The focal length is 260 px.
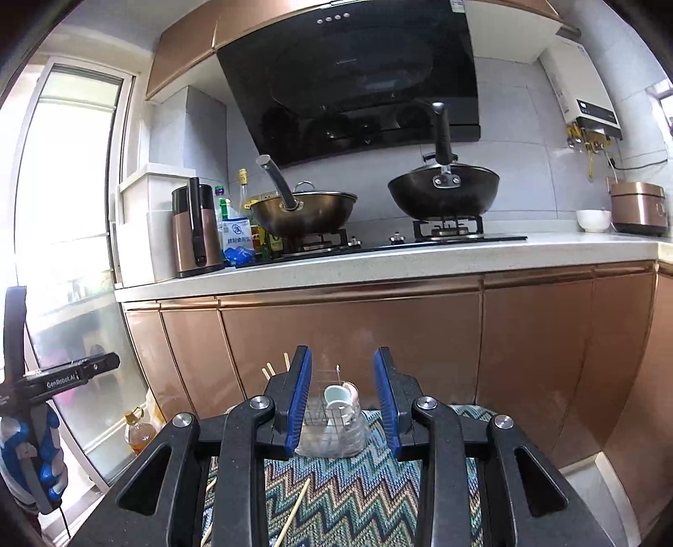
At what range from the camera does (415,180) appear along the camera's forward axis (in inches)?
22.54

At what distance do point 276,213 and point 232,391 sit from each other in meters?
0.511

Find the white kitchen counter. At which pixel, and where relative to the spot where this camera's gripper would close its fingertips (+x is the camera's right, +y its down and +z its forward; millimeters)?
[379, 265], offset (64, -74, 328)

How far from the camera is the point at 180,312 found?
0.614 metres

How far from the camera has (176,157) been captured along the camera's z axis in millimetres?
802

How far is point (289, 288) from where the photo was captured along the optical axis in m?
0.513

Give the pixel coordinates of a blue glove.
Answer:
(40,459)

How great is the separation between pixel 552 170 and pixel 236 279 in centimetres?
127.3

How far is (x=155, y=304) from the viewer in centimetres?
64.0

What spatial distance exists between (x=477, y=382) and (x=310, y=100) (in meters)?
0.934

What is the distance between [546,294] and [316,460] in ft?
1.799

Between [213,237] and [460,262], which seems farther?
[213,237]

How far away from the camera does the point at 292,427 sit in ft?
0.244

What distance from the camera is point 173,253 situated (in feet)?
2.214

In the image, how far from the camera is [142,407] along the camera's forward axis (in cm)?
78.1

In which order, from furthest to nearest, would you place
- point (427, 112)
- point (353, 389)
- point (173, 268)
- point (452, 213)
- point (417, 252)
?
point (427, 112), point (173, 268), point (452, 213), point (417, 252), point (353, 389)

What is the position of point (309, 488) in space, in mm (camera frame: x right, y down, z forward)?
(-55, 338, 335)

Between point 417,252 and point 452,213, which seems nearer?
point 417,252

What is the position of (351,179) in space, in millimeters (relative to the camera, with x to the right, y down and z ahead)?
(34, -440, 999)
